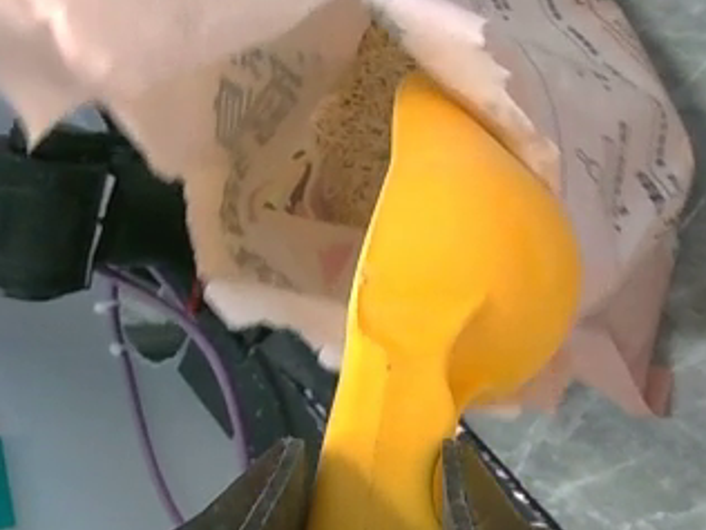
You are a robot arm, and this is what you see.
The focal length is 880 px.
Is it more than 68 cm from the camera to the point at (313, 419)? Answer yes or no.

No.

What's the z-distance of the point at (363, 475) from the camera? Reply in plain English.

Its depth is about 13.4 cm.

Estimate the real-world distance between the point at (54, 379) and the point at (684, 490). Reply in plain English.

approx 48.5 cm

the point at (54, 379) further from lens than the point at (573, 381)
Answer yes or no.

Yes.

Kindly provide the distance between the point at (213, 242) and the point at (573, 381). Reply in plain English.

About 19.8 cm, straight-line.

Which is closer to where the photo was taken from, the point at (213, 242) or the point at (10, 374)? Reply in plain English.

The point at (213, 242) is closer to the camera.

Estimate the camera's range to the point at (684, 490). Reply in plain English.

Roughly 34.3 cm.

